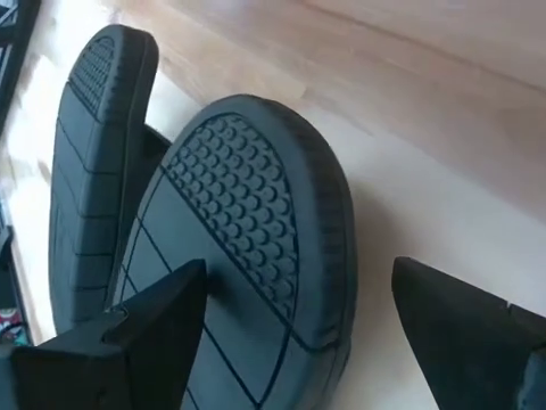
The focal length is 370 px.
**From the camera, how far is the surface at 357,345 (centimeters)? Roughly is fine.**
About 15 centimeters.

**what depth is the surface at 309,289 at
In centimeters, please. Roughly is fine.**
About 9 centimeters.

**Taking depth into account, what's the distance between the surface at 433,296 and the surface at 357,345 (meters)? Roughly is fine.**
About 0.07 meters.

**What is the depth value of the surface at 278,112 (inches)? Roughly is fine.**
About 4 inches.

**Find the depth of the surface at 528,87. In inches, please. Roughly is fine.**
About 5 inches.

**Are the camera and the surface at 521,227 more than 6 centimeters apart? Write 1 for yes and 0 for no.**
1

